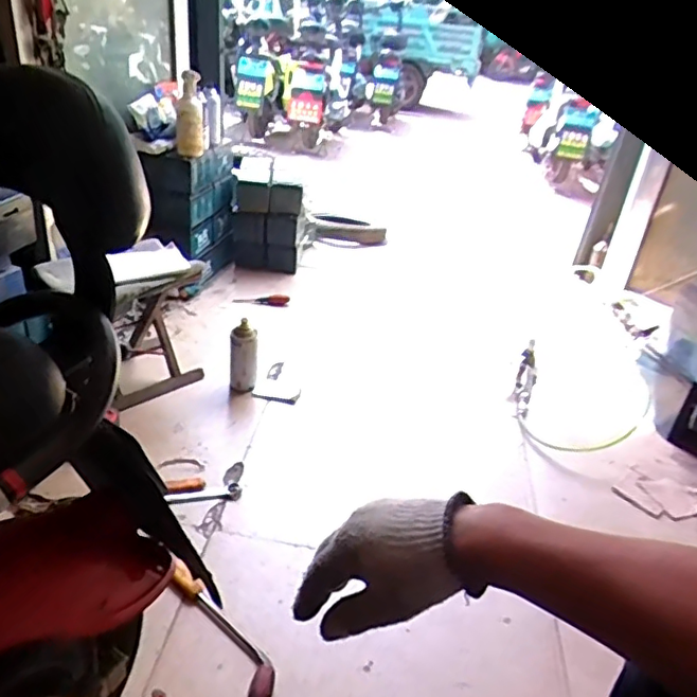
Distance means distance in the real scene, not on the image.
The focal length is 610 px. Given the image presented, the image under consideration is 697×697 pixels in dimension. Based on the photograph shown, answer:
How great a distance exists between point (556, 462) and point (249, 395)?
0.715 meters

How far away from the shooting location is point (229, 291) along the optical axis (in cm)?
195.2

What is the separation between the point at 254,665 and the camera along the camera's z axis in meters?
0.876

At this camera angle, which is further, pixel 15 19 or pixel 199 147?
pixel 199 147

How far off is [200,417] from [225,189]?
943 millimetres

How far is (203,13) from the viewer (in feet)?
7.004

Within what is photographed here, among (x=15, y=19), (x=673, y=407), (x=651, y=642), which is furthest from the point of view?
(x=673, y=407)

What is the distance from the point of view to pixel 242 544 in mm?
1065

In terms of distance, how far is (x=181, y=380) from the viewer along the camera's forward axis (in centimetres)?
145.0

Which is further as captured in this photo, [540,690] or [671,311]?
[671,311]

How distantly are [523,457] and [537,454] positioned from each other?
38mm

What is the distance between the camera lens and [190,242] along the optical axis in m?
1.849

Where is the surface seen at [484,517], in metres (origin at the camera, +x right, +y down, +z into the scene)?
(0.097, 0.121, 0.439)

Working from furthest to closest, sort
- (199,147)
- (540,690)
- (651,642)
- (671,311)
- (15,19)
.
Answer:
(671,311) → (199,147) → (15,19) → (540,690) → (651,642)

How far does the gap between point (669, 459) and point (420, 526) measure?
1243 mm

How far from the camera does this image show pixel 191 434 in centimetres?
131.2

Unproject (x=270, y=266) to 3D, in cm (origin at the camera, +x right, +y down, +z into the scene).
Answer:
(-25.6, -27.0, 202.4)

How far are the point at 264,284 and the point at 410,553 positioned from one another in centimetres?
164.1

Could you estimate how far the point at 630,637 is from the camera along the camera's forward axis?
384mm

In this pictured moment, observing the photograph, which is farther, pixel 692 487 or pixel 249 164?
pixel 249 164

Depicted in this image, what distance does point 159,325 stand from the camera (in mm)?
1454

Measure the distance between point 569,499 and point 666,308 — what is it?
1091 millimetres

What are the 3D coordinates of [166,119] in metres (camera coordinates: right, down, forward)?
(-0.543, -0.686, 1.839)
